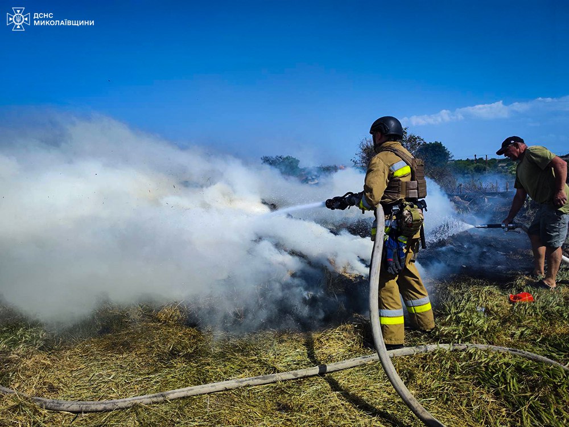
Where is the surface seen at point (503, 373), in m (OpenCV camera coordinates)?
(2.24, 1.64, 3.56)

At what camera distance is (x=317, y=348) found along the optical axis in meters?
4.37

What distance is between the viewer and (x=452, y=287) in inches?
240

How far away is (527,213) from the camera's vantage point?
9.59 m

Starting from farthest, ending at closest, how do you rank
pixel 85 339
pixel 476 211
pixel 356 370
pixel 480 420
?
pixel 476 211 > pixel 85 339 > pixel 356 370 > pixel 480 420

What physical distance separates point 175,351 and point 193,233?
99.9 inches

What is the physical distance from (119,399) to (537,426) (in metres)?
3.83

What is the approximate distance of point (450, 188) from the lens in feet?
46.6

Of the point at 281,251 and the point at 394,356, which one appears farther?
the point at 281,251

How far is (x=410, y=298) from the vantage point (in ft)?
14.6

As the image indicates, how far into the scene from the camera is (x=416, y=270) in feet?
14.7

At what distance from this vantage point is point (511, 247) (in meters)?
8.42

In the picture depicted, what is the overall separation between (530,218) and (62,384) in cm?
1097

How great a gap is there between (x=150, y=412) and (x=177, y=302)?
2.39 meters

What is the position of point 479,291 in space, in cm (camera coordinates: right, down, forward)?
(322, 128, 575)

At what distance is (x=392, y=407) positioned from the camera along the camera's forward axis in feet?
10.9

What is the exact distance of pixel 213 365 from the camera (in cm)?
409

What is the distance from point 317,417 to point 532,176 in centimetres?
528

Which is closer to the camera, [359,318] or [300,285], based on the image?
[359,318]

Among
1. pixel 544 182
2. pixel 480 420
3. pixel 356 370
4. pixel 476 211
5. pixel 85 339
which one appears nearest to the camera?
pixel 480 420

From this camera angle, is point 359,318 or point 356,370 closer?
point 356,370

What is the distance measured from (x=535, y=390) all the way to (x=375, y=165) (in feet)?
8.95

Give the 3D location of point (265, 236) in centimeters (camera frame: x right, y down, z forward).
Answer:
(-39, 47, 716)
